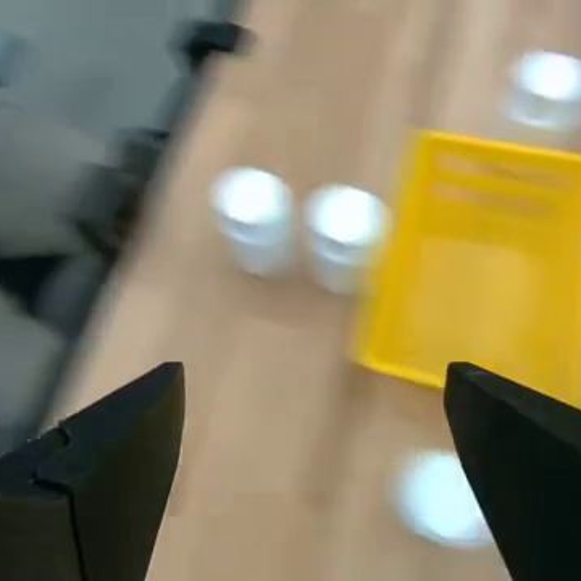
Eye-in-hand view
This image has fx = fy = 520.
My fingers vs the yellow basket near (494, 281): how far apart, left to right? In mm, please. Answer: right by 138
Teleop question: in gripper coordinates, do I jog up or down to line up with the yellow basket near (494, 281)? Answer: down
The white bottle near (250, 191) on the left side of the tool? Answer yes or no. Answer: yes
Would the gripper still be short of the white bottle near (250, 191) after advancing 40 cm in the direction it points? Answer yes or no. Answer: no
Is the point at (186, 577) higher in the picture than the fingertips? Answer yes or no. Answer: no
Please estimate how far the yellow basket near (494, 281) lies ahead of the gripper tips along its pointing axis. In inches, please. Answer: 8.6
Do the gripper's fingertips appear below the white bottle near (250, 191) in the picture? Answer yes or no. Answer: yes
